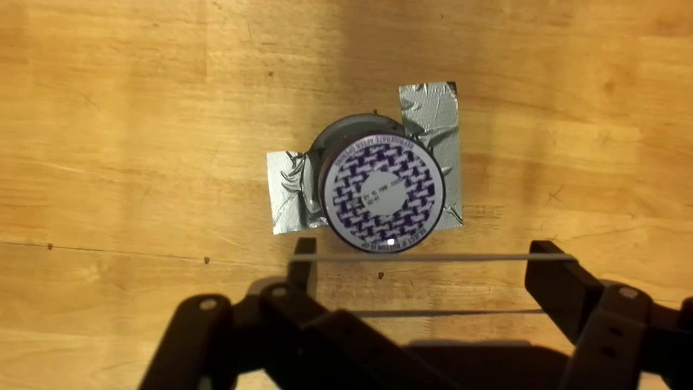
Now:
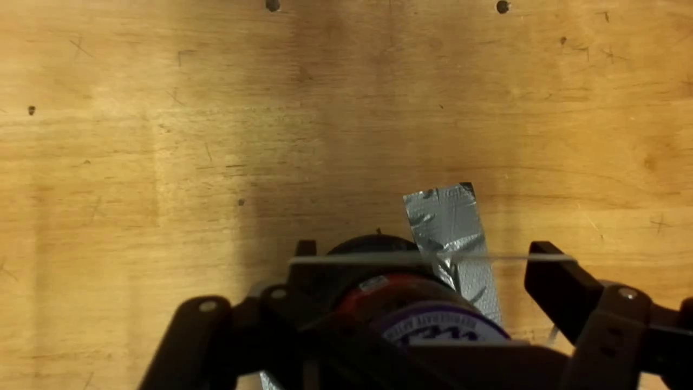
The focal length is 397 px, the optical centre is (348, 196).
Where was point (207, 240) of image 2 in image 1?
[241, 100]
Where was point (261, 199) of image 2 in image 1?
[287, 73]
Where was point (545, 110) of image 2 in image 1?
[529, 29]
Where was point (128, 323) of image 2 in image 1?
[178, 154]
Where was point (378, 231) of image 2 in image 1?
[374, 111]
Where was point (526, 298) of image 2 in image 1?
[484, 182]
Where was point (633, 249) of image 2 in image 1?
[579, 156]
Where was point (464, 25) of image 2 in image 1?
out of view
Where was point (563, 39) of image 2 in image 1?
out of view
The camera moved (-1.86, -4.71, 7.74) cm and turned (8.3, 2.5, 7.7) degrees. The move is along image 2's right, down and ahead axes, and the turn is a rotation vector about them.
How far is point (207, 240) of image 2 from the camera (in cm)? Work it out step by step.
Match in image 1: (241, 100)
Lens distortion: small
Corrected for the turn = (241, 100) rotated by (-8.3, -2.5, -7.7) degrees = (217, 174)
Shift in y = 174 - 240 = -66 px
Pixels from centre = 174 - 196 = -22 px
Depth = (focal length · move down - pixels from centre · move ahead) / shift = (397 · (-4.71) - (-22) · 7.74) / (-66) = (-1869.87 - (-170.28)) / (-66) = -1699.59 / (-66) = 25.8 cm
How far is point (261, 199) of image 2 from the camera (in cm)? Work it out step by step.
Match in image 1: (287, 73)
Lens distortion: small
Corrected for the turn = (287, 73) rotated by (-8.3, -2.5, -7.7) degrees = (260, 143)
Shift in y = 143 - 199 = -56 px
Pixels from centre = 143 - 196 = -53 px
Depth = (focal length · move down - pixels from centre · move ahead) / shift = (397 · (-4.71) - (-53) · 7.74) / (-56) = (-1869.87 - (-410.22)) / (-56) = -1459.65 / (-56) = 26.1 cm
